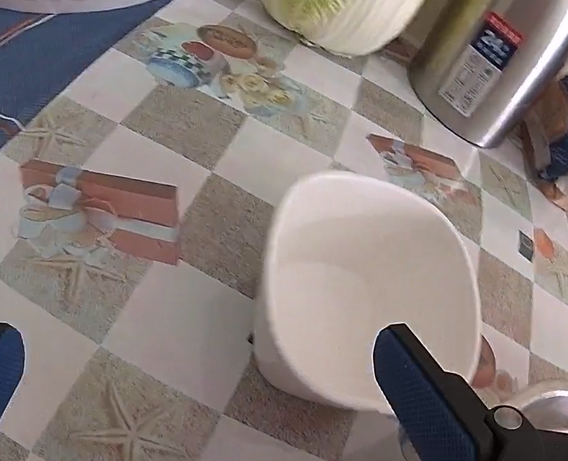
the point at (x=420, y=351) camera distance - 4.1 in.
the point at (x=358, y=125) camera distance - 12.9 in.
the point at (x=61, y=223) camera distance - 8.0 in.
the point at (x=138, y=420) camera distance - 6.8 in.
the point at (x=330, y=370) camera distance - 8.6 in.
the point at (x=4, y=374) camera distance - 3.4 in.
